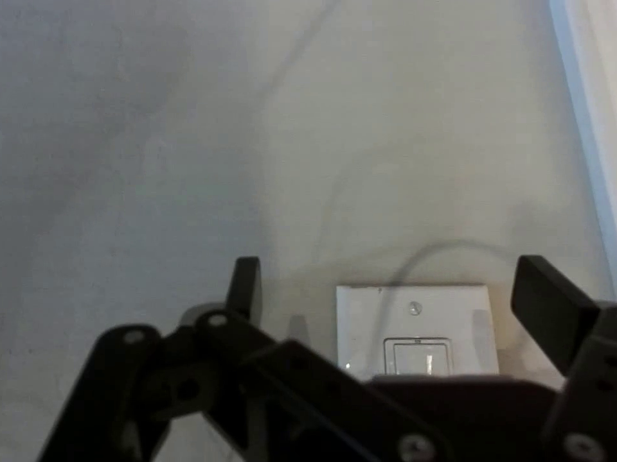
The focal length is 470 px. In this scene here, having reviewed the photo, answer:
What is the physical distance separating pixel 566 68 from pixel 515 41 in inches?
1.41

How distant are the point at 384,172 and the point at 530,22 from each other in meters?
0.15

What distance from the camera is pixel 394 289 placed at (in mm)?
251

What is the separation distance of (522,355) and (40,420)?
0.817ft

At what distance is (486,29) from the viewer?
1.009 feet

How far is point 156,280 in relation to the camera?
25.9 cm

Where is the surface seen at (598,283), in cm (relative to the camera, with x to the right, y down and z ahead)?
(15.7, 2.9, 25.8)

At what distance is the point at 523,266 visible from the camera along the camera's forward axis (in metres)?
0.16

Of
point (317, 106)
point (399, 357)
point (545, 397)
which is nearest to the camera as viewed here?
point (545, 397)

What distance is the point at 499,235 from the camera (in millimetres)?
265

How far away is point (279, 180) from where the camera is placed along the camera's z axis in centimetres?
27.5

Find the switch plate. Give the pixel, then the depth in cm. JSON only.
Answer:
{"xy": [414, 325], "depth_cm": 24.4}

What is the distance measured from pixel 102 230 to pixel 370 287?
154mm

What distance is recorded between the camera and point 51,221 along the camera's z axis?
0.27 meters

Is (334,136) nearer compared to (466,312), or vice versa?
(466,312)

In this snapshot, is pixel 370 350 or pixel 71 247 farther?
pixel 71 247

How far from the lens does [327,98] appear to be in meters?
0.29

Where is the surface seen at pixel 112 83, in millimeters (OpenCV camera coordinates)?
(-123, -93, 295)
